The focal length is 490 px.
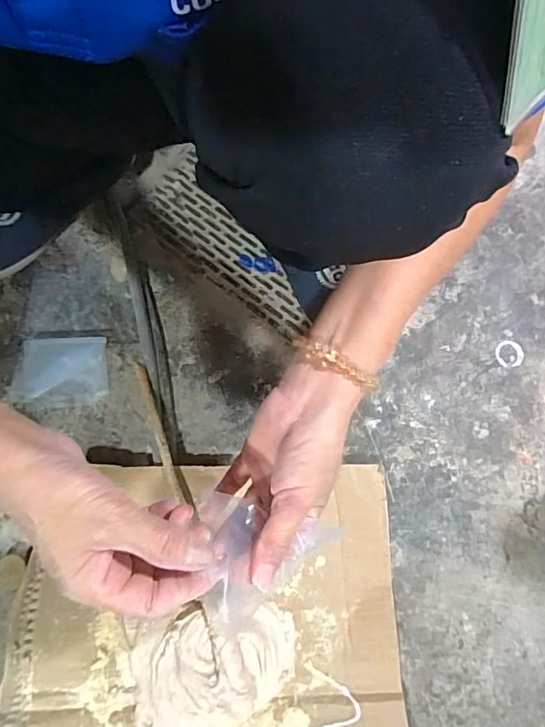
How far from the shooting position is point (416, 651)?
447 mm

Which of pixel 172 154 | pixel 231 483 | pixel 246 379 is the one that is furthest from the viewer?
pixel 172 154

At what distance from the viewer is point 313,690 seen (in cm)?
43.0

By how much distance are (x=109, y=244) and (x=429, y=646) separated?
518mm

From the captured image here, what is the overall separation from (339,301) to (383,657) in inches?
12.82

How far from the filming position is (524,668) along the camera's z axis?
1.458 feet

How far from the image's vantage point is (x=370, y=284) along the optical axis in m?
0.318

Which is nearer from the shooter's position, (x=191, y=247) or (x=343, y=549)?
(x=343, y=549)

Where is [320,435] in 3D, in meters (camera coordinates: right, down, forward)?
(0.030, 0.043, 0.303)

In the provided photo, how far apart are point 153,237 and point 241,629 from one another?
0.404m

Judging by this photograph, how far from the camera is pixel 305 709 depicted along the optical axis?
422mm

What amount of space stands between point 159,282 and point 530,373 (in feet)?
1.348

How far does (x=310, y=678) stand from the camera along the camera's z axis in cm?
43.3

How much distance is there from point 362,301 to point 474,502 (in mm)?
281

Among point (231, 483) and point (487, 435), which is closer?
point (231, 483)

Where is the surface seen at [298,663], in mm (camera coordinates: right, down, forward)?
(22, 261, 437)

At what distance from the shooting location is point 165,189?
572 mm

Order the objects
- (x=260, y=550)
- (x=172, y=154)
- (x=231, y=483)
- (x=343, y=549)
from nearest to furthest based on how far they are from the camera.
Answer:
1. (x=260, y=550)
2. (x=231, y=483)
3. (x=343, y=549)
4. (x=172, y=154)

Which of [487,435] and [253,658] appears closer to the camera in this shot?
[253,658]

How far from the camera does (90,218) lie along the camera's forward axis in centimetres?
56.7

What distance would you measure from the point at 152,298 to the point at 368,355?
0.993 feet

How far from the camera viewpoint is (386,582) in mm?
460

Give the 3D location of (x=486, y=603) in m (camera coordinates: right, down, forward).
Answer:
(0.198, 0.221, 0.459)
